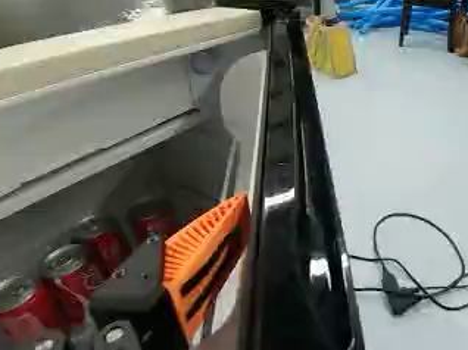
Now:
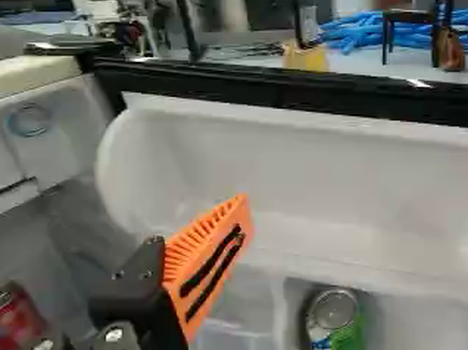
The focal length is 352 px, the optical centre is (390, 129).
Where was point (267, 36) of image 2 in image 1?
hidden
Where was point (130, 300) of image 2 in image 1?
on the gripper
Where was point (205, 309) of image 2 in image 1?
on the gripper
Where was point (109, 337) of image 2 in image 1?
on the gripper
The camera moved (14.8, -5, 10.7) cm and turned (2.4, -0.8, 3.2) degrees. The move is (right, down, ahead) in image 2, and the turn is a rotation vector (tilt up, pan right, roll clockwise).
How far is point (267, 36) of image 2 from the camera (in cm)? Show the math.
Same point in image 1: hidden, so can't triangulate
Estimated depth ≈ 337.5 cm
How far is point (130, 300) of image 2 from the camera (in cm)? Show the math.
Same point in image 1: it moves with the camera, so can't triangulate
Estimated depth ≈ 10.6 cm
